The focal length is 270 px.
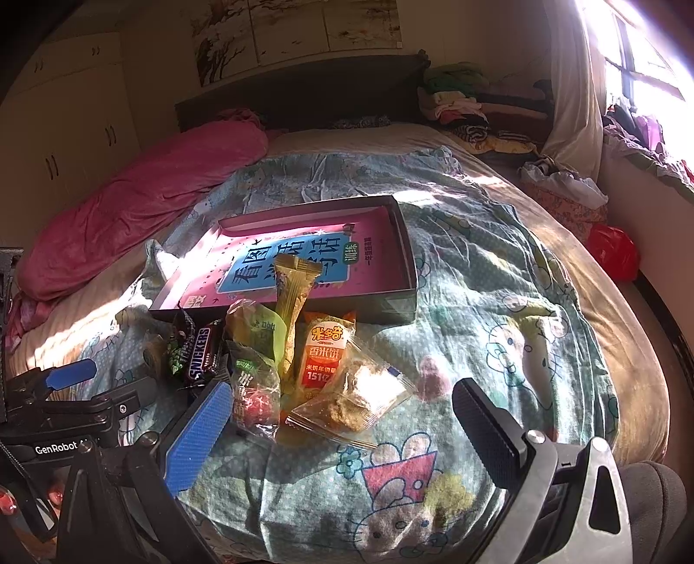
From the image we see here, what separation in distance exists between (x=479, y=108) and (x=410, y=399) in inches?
69.95

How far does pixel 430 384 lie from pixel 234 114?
1562mm

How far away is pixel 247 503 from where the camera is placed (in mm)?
149

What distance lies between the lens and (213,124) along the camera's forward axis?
0.769 meters

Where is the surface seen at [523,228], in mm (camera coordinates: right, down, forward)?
(259, -109, 311)

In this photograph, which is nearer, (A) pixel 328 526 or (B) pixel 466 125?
(A) pixel 328 526

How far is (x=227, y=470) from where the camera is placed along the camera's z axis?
0.536ft

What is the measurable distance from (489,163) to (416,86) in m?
0.850

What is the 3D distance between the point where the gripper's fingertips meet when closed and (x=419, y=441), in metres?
0.086

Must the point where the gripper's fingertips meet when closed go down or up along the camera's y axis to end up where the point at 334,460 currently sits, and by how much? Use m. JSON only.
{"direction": "down", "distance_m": 0.074}

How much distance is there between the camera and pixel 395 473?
0.152 metres

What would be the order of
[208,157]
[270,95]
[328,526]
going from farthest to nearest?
1. [270,95]
2. [208,157]
3. [328,526]

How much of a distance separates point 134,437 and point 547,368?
1.300 ft

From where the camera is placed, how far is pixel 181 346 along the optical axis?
0.201 meters

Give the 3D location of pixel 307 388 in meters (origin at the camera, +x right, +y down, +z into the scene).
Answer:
(-0.027, 0.063, 0.191)

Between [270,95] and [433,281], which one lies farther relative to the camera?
[270,95]

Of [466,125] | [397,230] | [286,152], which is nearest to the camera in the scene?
[397,230]

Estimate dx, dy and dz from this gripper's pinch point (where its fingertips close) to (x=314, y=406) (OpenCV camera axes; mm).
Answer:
(-20, 27, 28)

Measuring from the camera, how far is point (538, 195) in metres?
1.034

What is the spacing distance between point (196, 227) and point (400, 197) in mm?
430

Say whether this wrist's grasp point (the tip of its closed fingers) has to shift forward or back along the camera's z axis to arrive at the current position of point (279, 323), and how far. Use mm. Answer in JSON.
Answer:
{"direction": "forward", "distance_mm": 63}

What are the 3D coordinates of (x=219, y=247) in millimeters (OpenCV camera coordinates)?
(-200, -91, 391)

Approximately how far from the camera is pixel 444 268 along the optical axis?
29.0 centimetres

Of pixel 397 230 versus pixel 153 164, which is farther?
pixel 153 164

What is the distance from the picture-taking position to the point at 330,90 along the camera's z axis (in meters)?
1.511

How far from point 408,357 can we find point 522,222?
1.055 feet

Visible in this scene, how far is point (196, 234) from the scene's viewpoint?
0.461m
